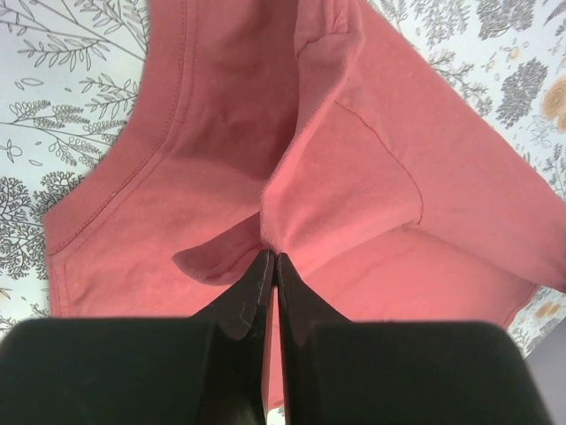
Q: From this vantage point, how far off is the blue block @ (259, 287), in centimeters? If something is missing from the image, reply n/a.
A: n/a
